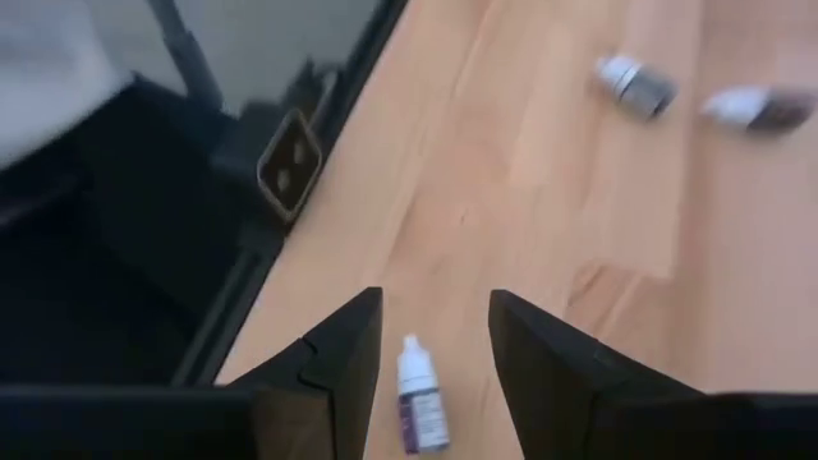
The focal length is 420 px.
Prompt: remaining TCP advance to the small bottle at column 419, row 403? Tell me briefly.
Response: That'd be 0.039 m.

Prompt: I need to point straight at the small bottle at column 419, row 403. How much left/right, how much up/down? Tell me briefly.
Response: Go 0.005 m to the left and 0.069 m down.

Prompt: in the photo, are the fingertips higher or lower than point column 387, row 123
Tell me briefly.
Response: The fingertips are lower in the photo.

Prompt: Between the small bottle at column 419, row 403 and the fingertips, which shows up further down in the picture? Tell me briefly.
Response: The small bottle at column 419, row 403 is further down in the picture.

